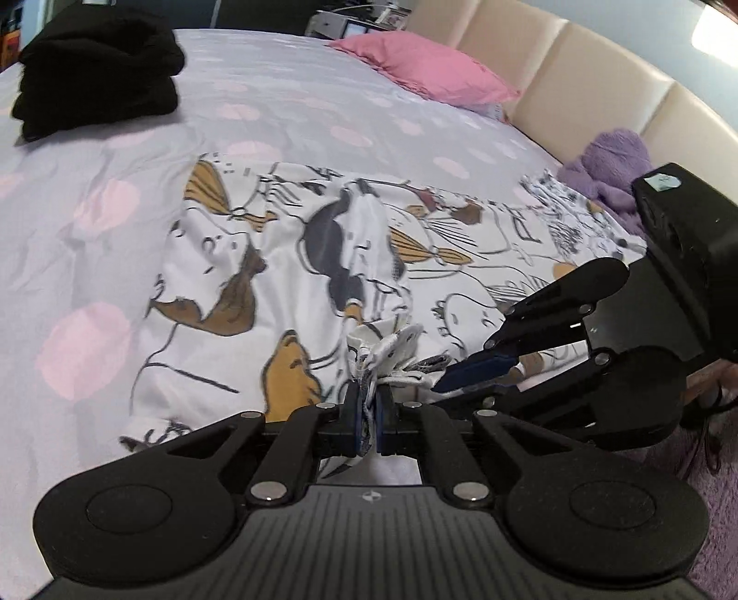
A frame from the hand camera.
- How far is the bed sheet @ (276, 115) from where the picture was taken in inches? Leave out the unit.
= 18.3
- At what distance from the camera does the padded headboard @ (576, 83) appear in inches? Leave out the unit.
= 33.8
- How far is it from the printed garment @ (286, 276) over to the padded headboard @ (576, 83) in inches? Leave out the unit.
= 49.7
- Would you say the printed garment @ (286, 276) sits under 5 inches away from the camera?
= No
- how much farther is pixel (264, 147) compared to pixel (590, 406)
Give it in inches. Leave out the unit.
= 10.1
